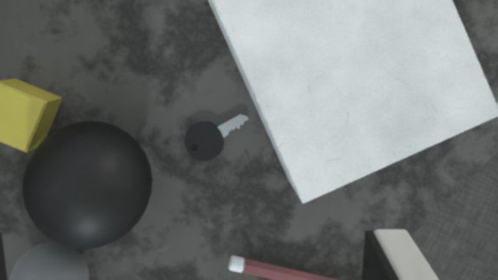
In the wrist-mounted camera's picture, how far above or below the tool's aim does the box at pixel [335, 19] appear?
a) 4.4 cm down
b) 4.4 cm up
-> b
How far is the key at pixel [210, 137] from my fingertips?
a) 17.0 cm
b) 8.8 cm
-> a
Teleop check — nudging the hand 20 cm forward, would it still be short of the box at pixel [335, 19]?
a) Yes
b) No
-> b
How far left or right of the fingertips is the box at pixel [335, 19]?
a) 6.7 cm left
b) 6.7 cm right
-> b
